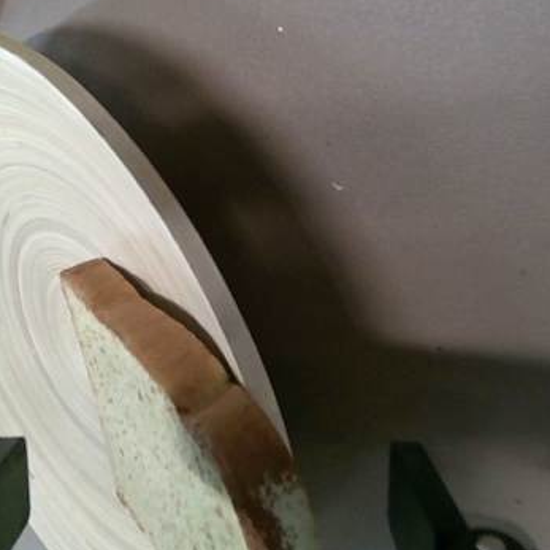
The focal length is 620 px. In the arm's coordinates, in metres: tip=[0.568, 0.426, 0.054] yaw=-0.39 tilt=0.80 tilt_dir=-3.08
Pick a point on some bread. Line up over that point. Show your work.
Bread: at (206, 477)
Spot straight below the gripper: (214, 454)
Error right in the picture ≈ 0.006 m
Error up in the picture ≈ 0.001 m
Picture right, in the arm's axes = (cos(yaw), sin(yaw)) = (cos(-0.39), sin(-0.39)) = (0.925, -0.380)
Picture up, in the arm's axes = (-sin(yaw), cos(yaw)) = (0.380, 0.925)
Move = error right × picture right + error up × picture up = 0.006 × (0.925, -0.380) + 0.001 × (0.380, 0.925) = (0.006, -0.001) m
Goal = tip + move = (0.568, 0.426) + (0.006, -0.001) = (0.574, 0.425) m
Distance to move = √(0.006² + (-0.001)²) = 0.006 m
Lined up already (within 0.02 m)? 0.006 < 0.02, so yes
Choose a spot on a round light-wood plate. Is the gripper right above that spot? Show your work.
Round light-wood plate: at (13, 181)
Spot straight below the gripper: (214, 454)
Error right in the picture ≈ -0.160 m
Error up in the picture ≈ 0.029 m
Picture right, in the arm's axes = (cos(yaw), sin(yaw)) = (cos(-0.39), sin(-0.39)) = (0.925, -0.380)
Picture up, in the arm's axes = (-sin(yaw), cos(yaw)) = (0.380, 0.925)
Move = error right × picture right + error up × picture up = -0.160 × (0.925, -0.380) + 0.029 × (0.380, 0.925) = (-0.137, 0.088) m
Goal = tip + move = (0.568, 0.426) + (-0.137, 0.088) = (0.431, 0.514) m
Distance to move = √((-0.137)² + 0.088²) = 0.163 m
Lined up (within 0.02 m)? 0.163 ≥ 0.02, so no
